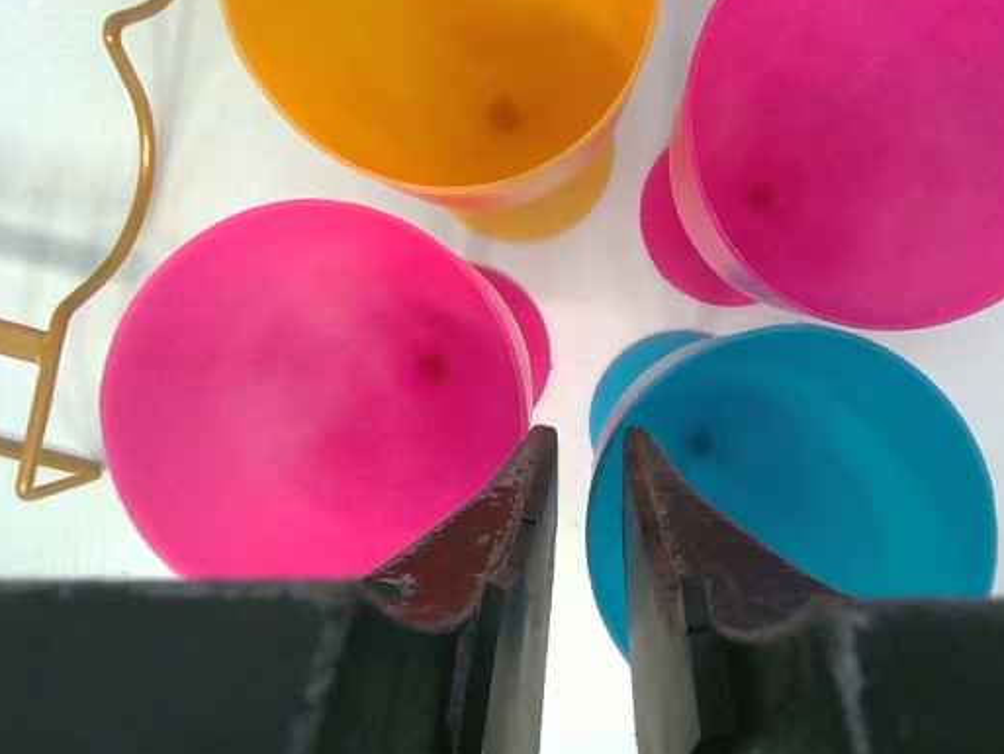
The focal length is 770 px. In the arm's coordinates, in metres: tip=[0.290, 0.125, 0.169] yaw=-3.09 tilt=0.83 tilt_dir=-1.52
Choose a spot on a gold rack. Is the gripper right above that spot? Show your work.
Gold rack: pixel (10, 339)
Going straight down, the gripper lands at: (589, 368)
Gap right in the picture ≈ -0.200 m
Gap up in the picture ≈ 0.013 m
Picture right, in the arm's axes = (cos(yaw), sin(yaw)) = (cos(-3.09), sin(-3.09)) = (-0.999, -0.052)
Picture up, in the arm's axes = (-sin(yaw), cos(yaw)) = (0.052, -0.999)
Move = gap right × picture right + gap up × picture up = -0.200 × (-0.999, -0.052) + 0.013 × (0.052, -0.999) = (0.200, -0.003) m
Target = tip + move = (0.290, 0.125) + (0.200, -0.003) = (0.490, 0.122) m
Distance to move = √(0.200² + (-0.003)²) = 0.200 m
Lined up (within 0.02 m)? 0.200 ≥ 0.02, so no
